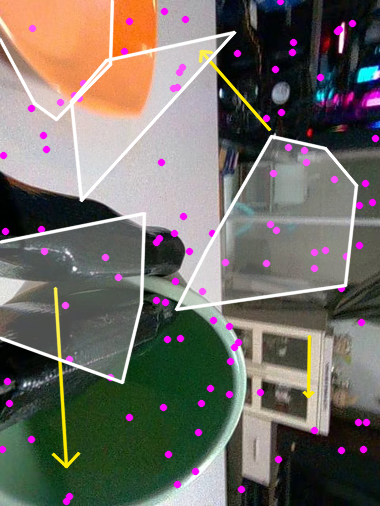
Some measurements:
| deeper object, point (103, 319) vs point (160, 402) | Point (160, 402). |
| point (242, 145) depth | 837 millimeters. |
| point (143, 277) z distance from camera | 79 millimeters. |
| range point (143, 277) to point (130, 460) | 73 millimeters. |
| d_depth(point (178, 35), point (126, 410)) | 310 millimeters. |
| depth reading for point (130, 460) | 109 millimeters. |
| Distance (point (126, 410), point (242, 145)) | 805 millimeters. |
